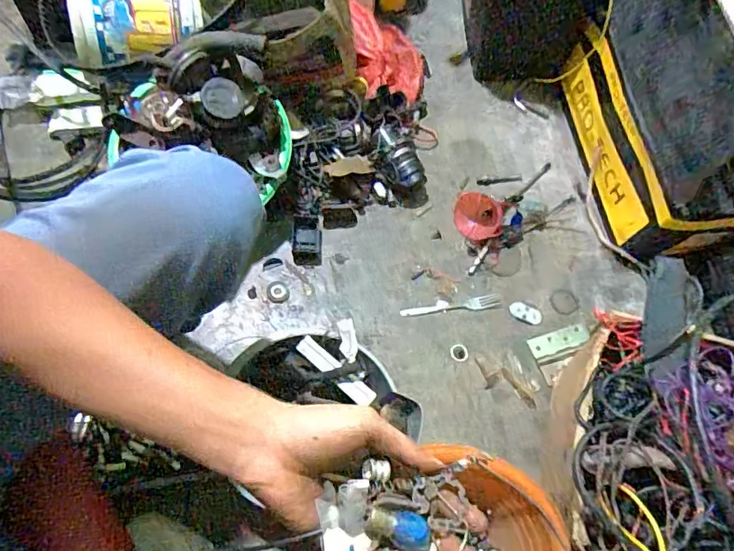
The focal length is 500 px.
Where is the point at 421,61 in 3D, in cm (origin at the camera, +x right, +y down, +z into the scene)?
(9.9, -40.6, 101.9)

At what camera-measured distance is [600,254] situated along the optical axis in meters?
0.899

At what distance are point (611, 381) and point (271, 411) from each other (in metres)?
0.423

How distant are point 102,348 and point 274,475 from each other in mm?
139

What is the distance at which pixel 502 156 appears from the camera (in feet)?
3.184

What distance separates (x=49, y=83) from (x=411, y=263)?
2.257 feet

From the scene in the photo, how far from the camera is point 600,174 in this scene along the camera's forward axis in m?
0.925

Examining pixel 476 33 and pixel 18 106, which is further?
pixel 476 33

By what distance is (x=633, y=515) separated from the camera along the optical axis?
0.526 metres

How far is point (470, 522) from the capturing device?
328mm

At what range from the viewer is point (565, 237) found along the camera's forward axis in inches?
35.62

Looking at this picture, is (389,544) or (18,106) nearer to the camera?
(389,544)

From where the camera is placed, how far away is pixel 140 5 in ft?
2.445

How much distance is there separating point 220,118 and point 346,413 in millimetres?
519

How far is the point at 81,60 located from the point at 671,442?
928mm

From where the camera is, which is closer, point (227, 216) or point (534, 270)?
point (227, 216)

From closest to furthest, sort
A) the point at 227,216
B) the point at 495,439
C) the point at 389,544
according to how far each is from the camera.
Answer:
1. the point at 389,544
2. the point at 227,216
3. the point at 495,439

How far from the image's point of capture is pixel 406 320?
0.809 metres

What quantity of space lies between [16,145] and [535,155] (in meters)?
0.930

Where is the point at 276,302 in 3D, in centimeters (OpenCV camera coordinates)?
(-14.7, 4.5, 80.4)

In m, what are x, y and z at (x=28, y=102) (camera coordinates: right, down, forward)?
(-0.591, -0.300, 0.854)

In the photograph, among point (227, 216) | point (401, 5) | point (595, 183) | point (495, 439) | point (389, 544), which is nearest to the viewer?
point (389, 544)

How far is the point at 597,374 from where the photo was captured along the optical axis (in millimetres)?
606
